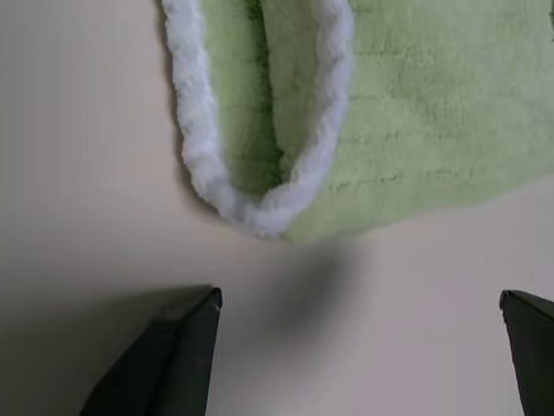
The point at 241,406 has a depth from the camera of 13 centimetres.
The depth of the point at 503,258 is 22 centimetres.
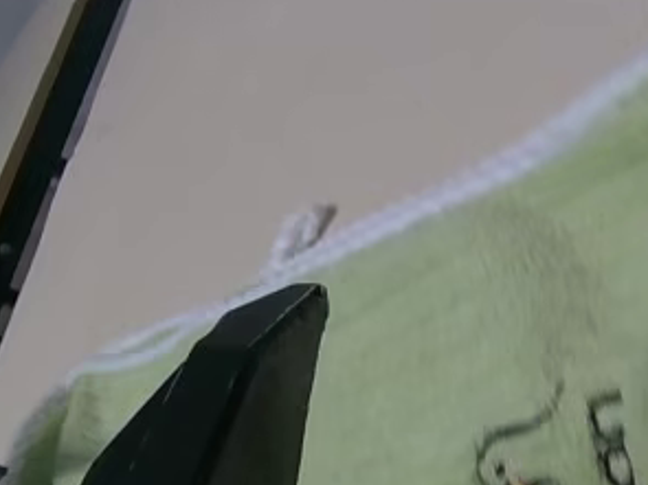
The point at 260,385 has a depth from the camera of 11 centimetres.
The depth of the point at 497,152 is 27 centimetres.
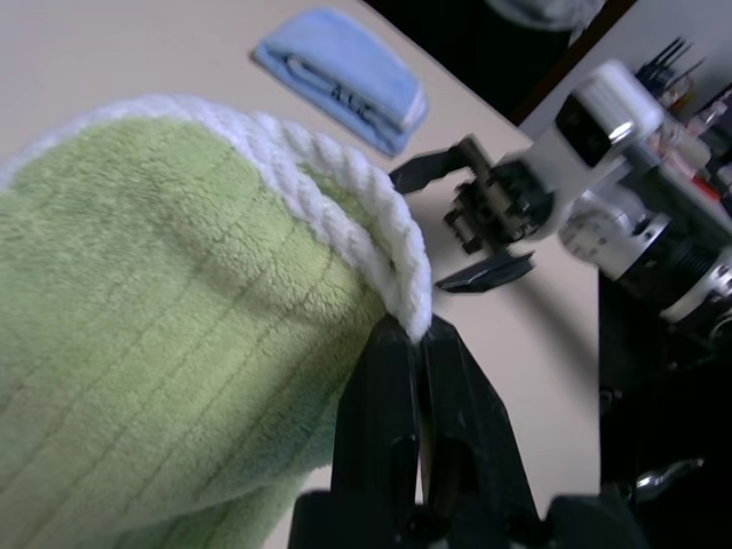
The point at 558,223 has a depth from the camera of 31 centimetres.
The depth of the point at 601,509 is 6 centimetres.
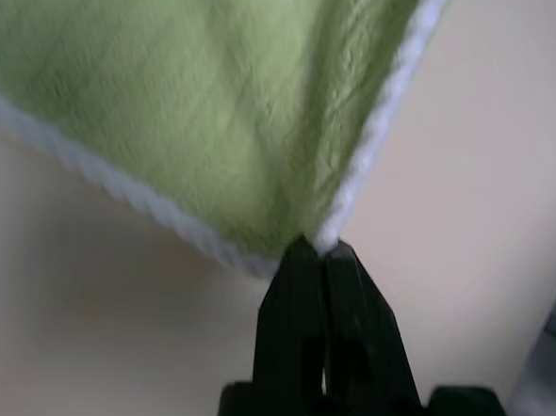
The point at 166,161 has a depth from the camera of 12 centimetres.
The depth of the point at 25,91 is 12 centimetres.
